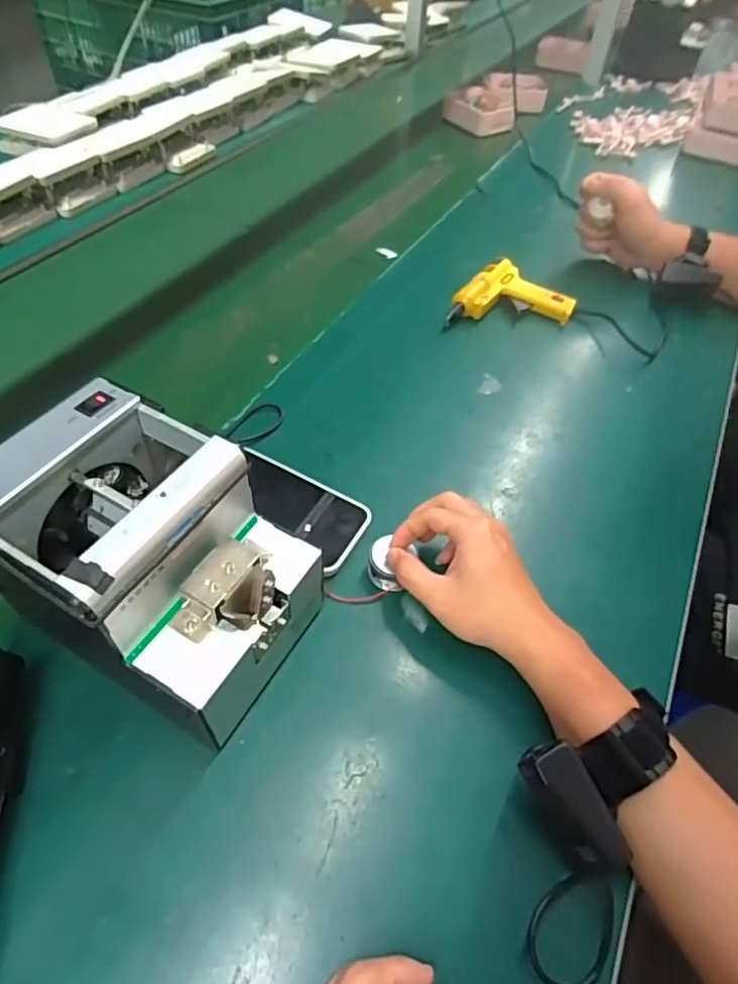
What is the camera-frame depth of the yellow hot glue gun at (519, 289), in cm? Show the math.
Edges: (451, 301), (577, 301)
Real span across the view ≈ 15.9 cm
Apparent span = 577 − 451 = 126 px
Focal length ≈ 560 px
Distance = focal length × real span ÷ apparent span = 560 × 15.9 ÷ 126 = 70.7 cm
